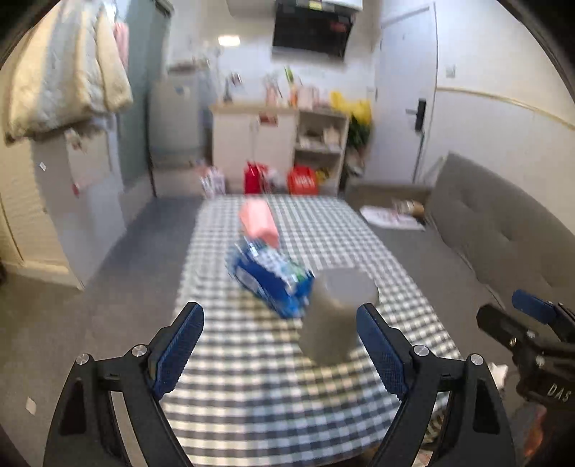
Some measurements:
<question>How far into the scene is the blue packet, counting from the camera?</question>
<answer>about 0.26 m</answer>
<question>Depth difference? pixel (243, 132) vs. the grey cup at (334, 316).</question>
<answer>about 1.50 m</answer>
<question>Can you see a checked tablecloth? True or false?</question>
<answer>true</answer>
